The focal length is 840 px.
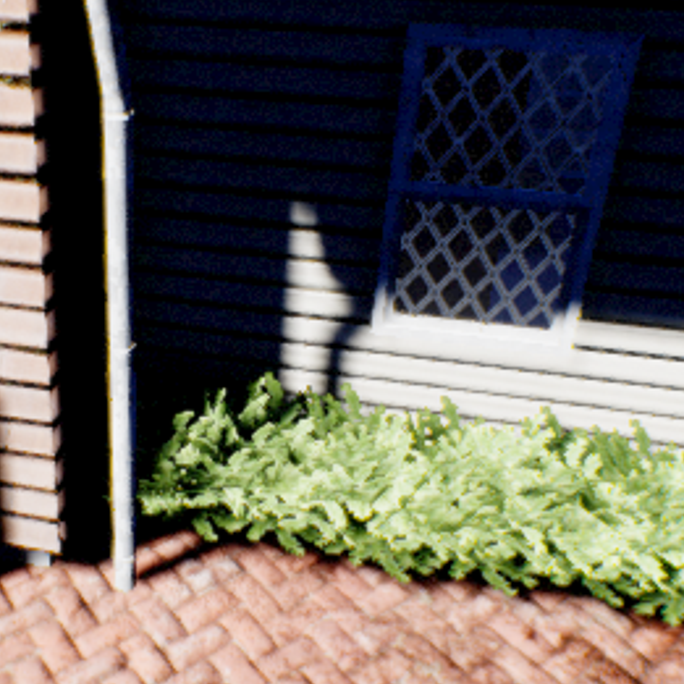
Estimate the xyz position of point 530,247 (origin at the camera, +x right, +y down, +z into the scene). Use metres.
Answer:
(2.04, -1.05, 9.96)

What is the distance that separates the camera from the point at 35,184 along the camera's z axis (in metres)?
3.39

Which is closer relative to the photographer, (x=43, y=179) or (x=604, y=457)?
(x=43, y=179)

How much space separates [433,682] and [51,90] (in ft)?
10.3

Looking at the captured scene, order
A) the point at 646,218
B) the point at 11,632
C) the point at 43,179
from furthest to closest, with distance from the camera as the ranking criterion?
the point at 646,218
the point at 11,632
the point at 43,179

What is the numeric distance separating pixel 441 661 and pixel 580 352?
70.0 inches

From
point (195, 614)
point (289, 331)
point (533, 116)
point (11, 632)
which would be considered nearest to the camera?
point (11, 632)

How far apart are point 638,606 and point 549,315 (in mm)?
4015

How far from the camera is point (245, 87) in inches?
169

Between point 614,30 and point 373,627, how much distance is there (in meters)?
3.02

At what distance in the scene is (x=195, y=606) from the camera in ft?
13.7

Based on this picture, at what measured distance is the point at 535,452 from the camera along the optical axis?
453cm

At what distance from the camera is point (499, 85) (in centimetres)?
456

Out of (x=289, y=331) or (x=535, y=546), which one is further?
(x=289, y=331)

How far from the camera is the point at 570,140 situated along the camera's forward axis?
1392 centimetres

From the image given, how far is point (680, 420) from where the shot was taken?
481 centimetres

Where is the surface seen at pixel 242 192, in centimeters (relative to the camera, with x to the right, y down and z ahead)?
(-56, -80, 451)

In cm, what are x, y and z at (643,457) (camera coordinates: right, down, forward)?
(161, 64, 491)

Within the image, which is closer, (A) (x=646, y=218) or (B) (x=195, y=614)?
(B) (x=195, y=614)

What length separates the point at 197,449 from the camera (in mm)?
4473

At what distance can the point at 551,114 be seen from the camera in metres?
13.8

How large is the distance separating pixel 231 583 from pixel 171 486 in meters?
0.61

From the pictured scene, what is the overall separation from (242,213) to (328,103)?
734 mm
